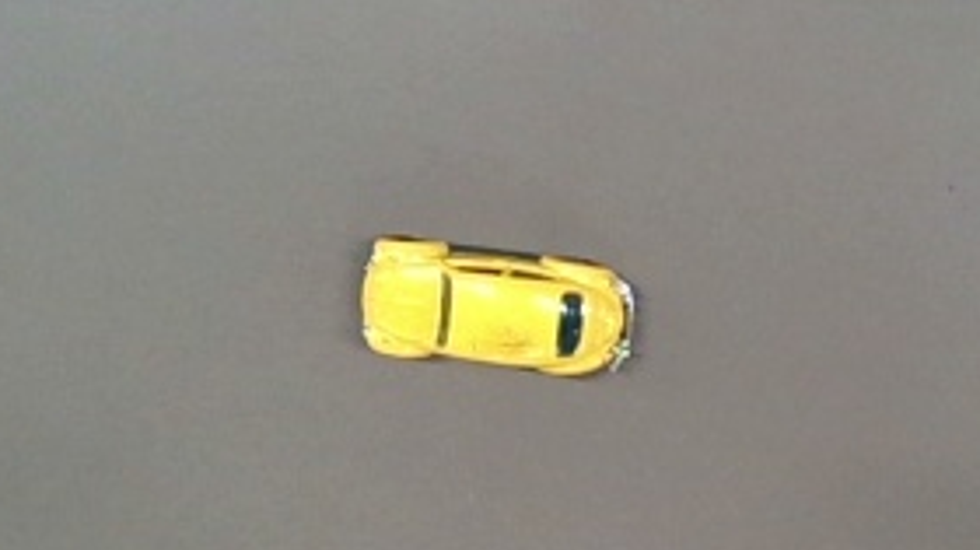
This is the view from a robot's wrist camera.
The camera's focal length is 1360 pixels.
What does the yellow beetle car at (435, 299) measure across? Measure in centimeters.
4.5cm
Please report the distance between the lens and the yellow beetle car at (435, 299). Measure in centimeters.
53.2cm
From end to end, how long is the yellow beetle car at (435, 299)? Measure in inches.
4.3in
